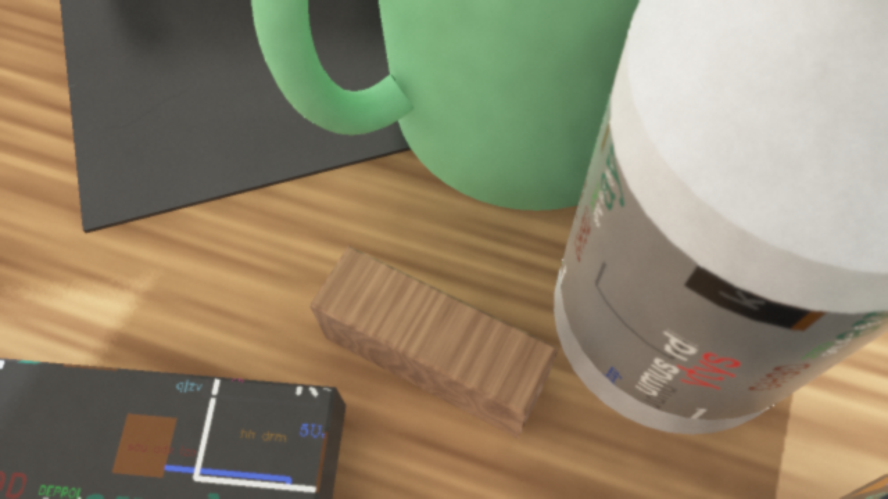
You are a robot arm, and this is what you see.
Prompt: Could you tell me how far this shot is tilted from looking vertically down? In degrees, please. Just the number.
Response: 25

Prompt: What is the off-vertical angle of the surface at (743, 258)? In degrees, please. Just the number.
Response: 0

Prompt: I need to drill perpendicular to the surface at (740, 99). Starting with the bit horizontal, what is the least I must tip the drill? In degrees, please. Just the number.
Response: 32

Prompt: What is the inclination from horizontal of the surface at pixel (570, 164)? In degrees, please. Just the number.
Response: 89

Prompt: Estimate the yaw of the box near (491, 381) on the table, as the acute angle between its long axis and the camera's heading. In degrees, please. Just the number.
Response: 59

